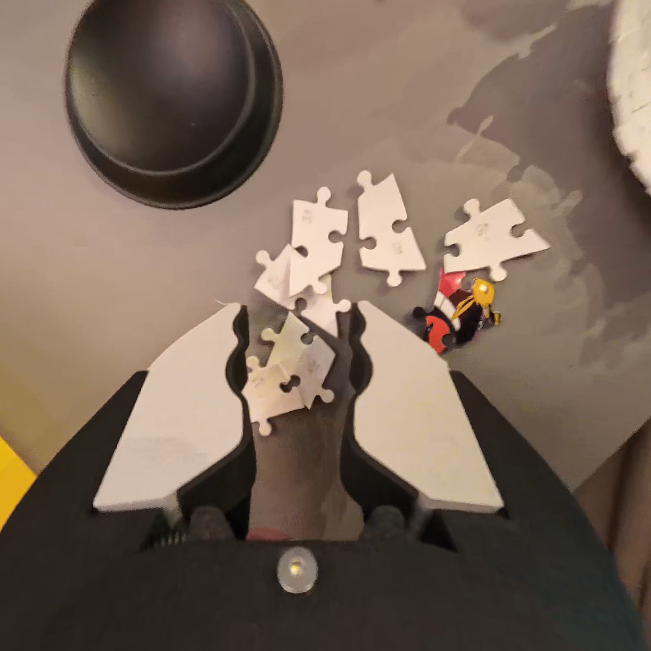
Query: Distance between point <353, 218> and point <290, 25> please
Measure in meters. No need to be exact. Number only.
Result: 0.08
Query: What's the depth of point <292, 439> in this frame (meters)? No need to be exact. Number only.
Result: 0.15
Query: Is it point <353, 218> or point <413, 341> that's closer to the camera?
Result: point <413, 341>
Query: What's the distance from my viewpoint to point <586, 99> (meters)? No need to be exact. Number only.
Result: 0.14
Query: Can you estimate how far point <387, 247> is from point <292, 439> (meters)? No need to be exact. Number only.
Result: 0.09
